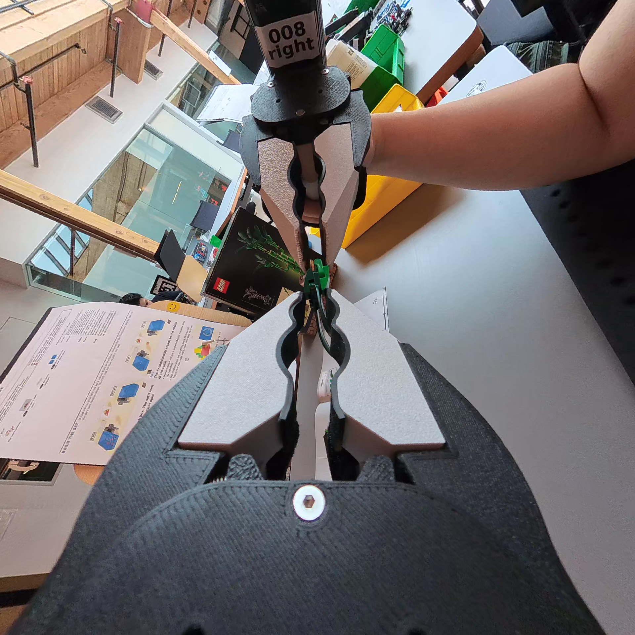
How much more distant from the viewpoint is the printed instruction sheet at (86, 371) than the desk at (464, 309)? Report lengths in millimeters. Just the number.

108

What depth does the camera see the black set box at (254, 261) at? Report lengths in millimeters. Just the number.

553

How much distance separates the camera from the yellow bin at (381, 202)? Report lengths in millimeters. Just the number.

552

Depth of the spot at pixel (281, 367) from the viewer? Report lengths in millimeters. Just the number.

86

